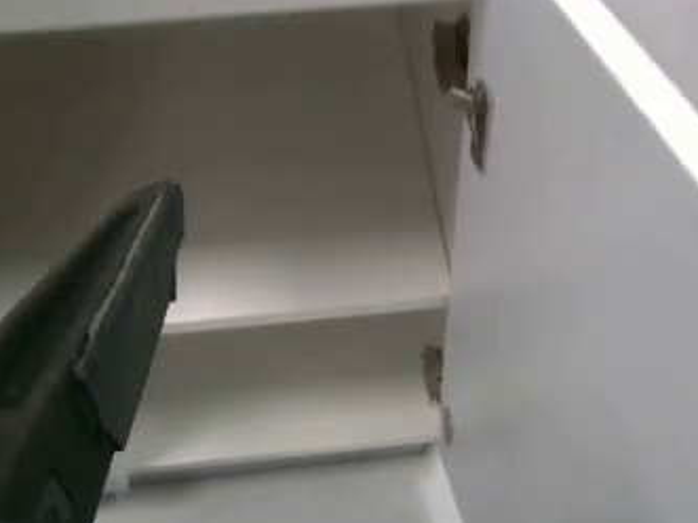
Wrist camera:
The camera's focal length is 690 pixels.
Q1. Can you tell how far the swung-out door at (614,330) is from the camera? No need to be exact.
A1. 11 in

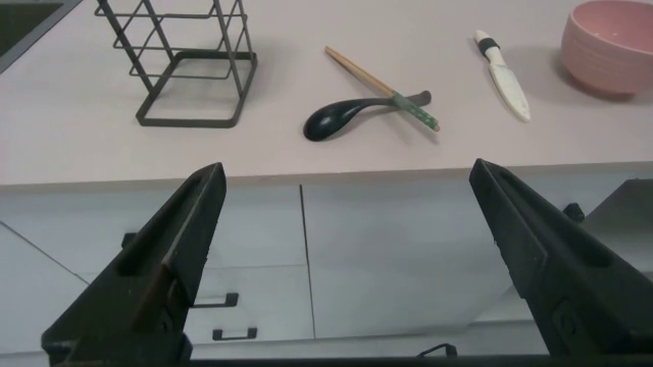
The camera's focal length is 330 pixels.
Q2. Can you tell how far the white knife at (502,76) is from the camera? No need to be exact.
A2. 17 in

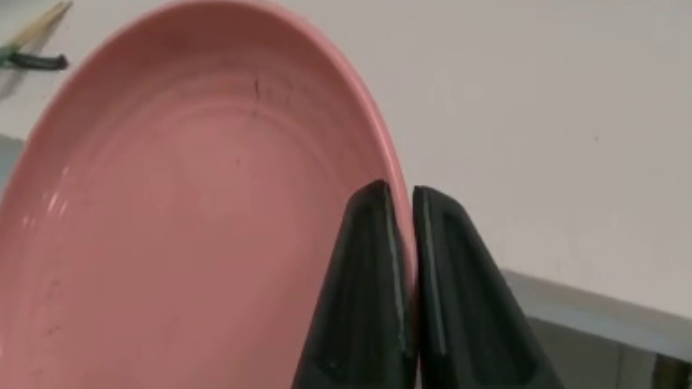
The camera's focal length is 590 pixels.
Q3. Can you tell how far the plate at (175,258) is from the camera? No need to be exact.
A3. 7 in

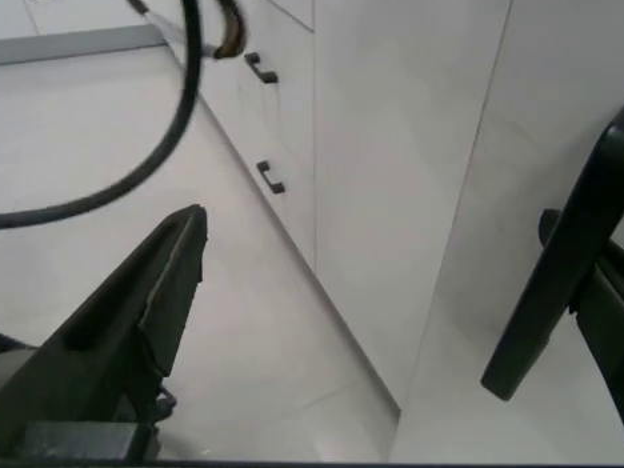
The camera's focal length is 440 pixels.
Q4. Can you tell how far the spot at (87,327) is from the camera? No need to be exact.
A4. 3 in

